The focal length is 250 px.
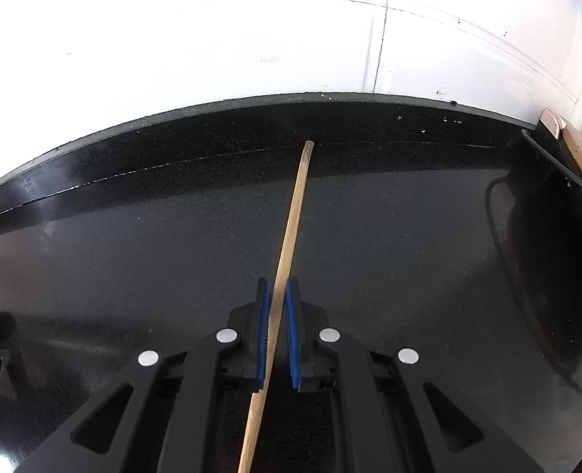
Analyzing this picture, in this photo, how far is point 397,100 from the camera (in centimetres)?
20.9

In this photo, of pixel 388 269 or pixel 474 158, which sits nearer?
pixel 388 269

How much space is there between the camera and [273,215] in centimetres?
19.9

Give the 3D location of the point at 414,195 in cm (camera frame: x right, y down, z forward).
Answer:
(11.5, -3.7, 21.6)

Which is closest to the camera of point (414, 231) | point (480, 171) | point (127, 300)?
point (127, 300)

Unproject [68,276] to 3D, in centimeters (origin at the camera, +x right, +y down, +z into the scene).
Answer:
(-19.5, 3.8, 15.9)

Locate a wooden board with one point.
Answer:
[577, 150]

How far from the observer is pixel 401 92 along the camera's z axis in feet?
0.70

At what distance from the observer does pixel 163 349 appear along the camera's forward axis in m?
0.14

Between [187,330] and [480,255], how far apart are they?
242mm

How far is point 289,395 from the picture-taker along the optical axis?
0.13 meters

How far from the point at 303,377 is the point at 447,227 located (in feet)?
0.64

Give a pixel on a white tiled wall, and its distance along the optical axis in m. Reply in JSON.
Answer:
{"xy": [276, 38], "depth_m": 0.159}

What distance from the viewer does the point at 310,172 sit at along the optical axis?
0.23 m

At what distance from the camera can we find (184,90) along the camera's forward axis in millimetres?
179

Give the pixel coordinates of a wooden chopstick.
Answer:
(294, 212)

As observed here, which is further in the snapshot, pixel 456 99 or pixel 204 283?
pixel 456 99

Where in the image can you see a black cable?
(498, 245)

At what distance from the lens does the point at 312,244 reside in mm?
185

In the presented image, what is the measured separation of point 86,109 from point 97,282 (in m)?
0.16

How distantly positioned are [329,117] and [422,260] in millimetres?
147
